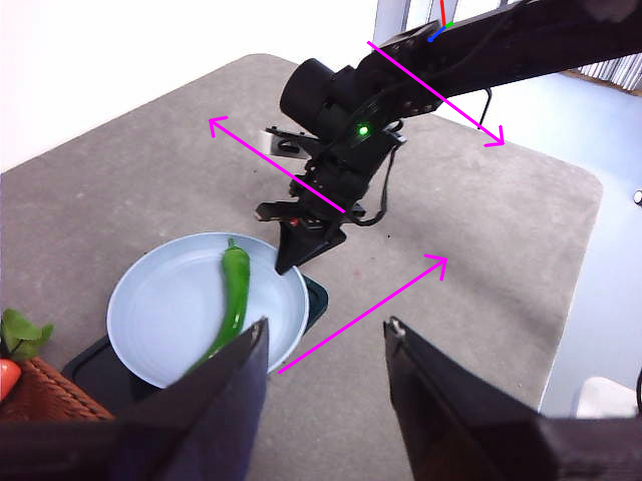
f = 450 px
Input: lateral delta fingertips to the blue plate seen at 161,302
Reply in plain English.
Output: It comes to 18.7 centimetres left.
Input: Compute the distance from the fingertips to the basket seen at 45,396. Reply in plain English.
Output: It measures 38.0 centimetres.
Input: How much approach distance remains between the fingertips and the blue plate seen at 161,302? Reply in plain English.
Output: About 34.2 centimetres along the axis.
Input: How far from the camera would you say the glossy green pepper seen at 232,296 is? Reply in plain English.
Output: 51.2 centimetres or so.
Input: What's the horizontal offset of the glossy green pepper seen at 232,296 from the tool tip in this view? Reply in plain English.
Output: Looks like 10.8 centimetres left.
